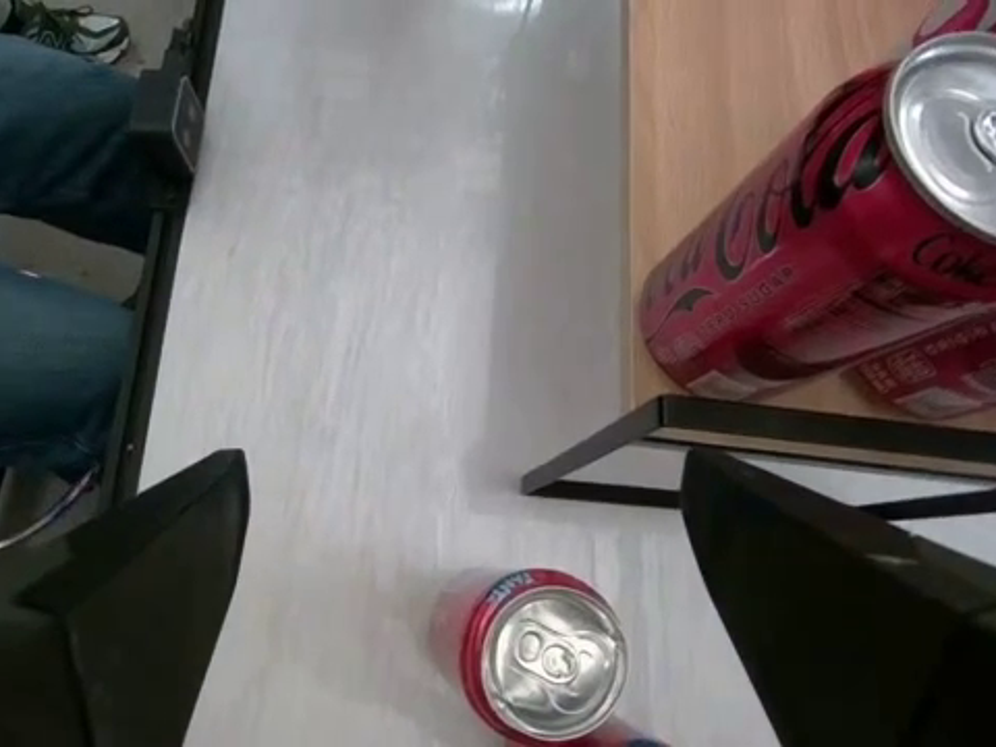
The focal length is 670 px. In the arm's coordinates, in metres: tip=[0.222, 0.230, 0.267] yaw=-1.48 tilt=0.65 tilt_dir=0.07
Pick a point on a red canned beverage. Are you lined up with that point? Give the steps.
Red canned beverage: pixel (994, 362)
Where the gripper would land if lowered vertically: (419, 552)
Gap right in the picture ≈ 0.169 m
Gap up in the picture ≈ 0.049 m
Picture right, in the arm's axes = (cos(yaw), sin(yaw)) = (cos(-1.48), sin(-1.48)) = (0.091, -0.996)
Picture up, in the arm's axes = (-sin(yaw), cos(yaw)) = (0.996, 0.091)
Move = gap right · picture right + gap up · picture up = 0.169 · (0.091, -0.996) + 0.049 · (0.996, 0.091) = (0.064, -0.164) m
New position = tip + move = (0.222, 0.230) + (0.064, -0.164) = (0.286, 0.066) m
Distance to move = √(0.064² + (-0.164)²) = 0.176 m
Lined up (within 0.02 m)? 0.176 ≥ 0.02, so no
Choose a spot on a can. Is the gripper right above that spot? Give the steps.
Can: pixel (893, 229)
Where the gripper would land if lowered vertically: (419, 552)
Gap right in the picture ≈ 0.098 m
Gap up in the picture ≈ 0.060 m
Picture right, in the arm's axes = (cos(yaw), sin(yaw)) = (cos(-1.48), sin(-1.48)) = (0.091, -0.996)
Picture up, in the arm's axes = (-sin(yaw), cos(yaw)) = (0.996, 0.091)
Move = gap right · picture right + gap up · picture up = 0.098 · (0.091, -0.996) + 0.060 · (0.996, 0.091) = (0.069, -0.092) m
New position = tip + move = (0.222, 0.230) + (0.069, -0.092) = (0.291, 0.138) m
Distance to move = √(0.069² + (-0.092)²) = 0.115 m
Lined up (within 0.02 m)? 0.115 ≥ 0.02, so no
